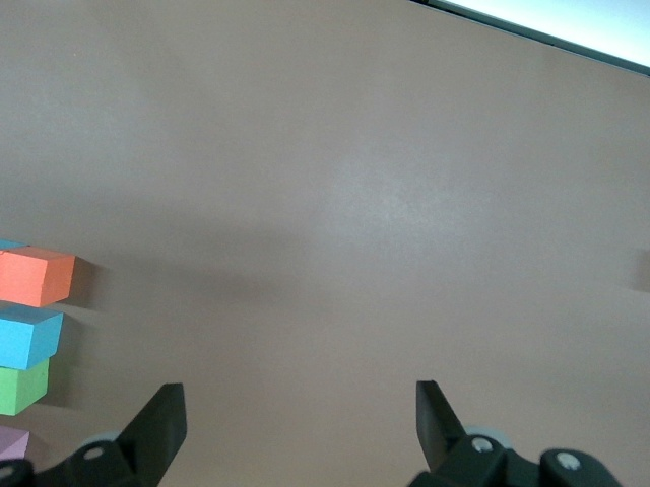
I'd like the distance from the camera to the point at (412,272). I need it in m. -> Approximately 0.551 m.
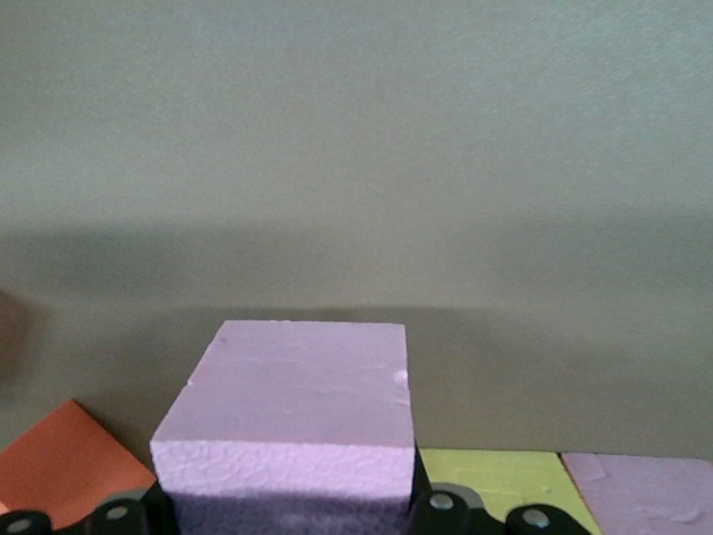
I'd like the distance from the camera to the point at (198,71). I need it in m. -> Approximately 0.207 m.
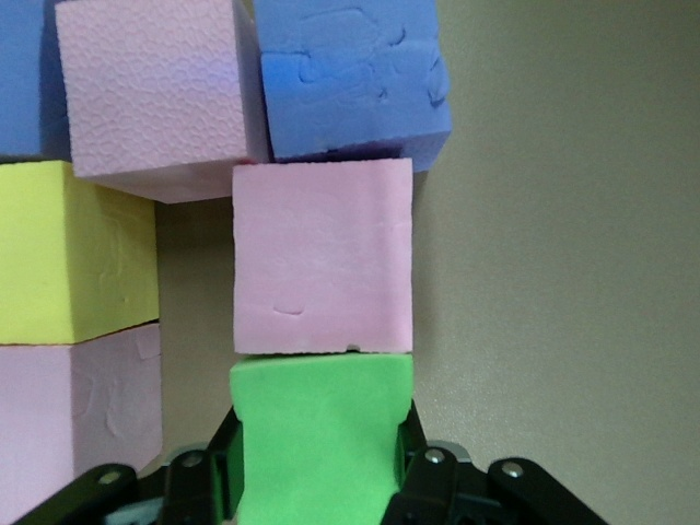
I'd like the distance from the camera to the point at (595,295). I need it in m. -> Approximately 0.193 m.
